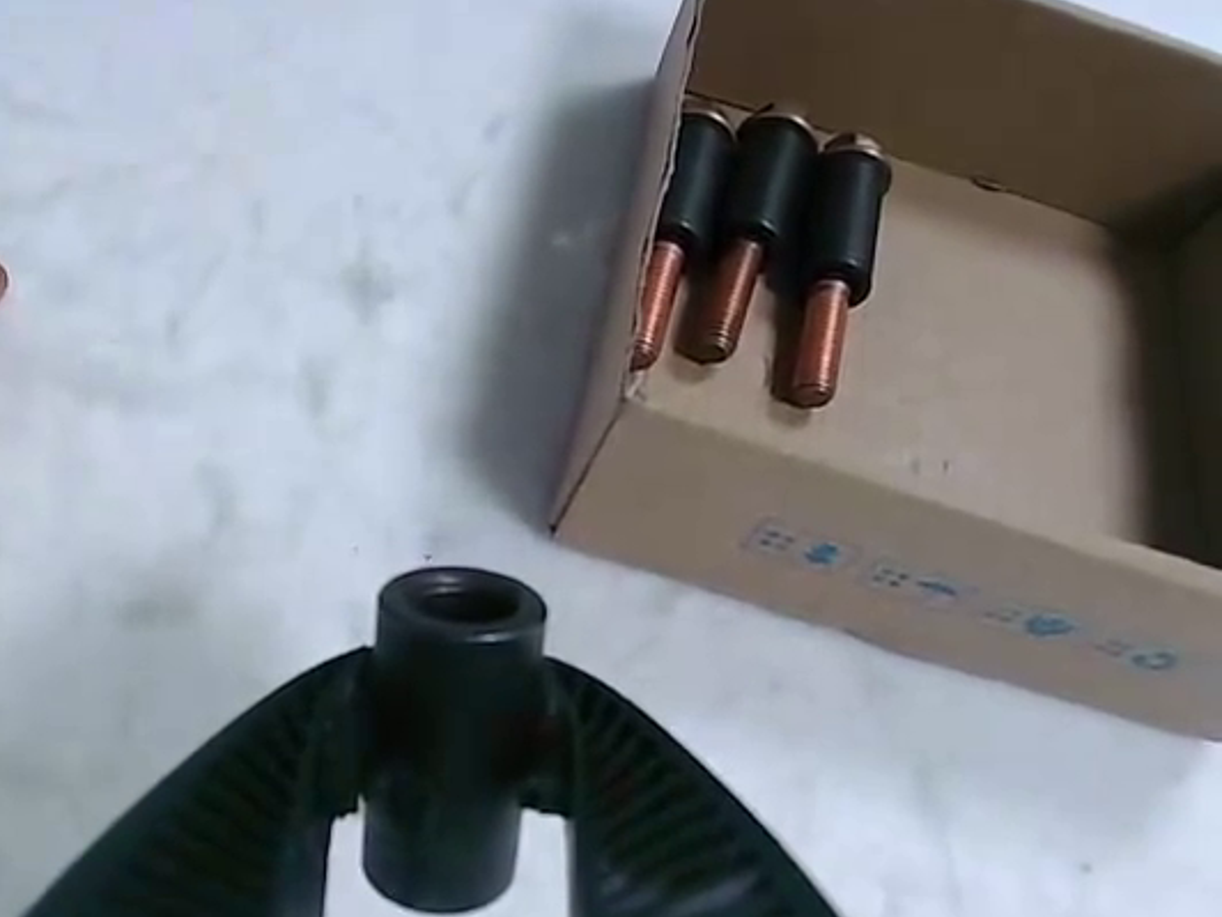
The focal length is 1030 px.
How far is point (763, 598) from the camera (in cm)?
20.8
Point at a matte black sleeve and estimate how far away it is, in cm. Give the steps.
Pixel: (453, 787)
Edge pixels: (456, 914), (471, 567)
Apparent size = sqrt((471 - 456)^2 + (914 - 567)^2) = 347 px
Real size: about 4.3 cm
Distance from the camera = focal length * real size / apparent size = 1030 * 4.3 / 347 = 12.8 cm
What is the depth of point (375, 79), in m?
0.262
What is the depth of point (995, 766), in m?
0.207
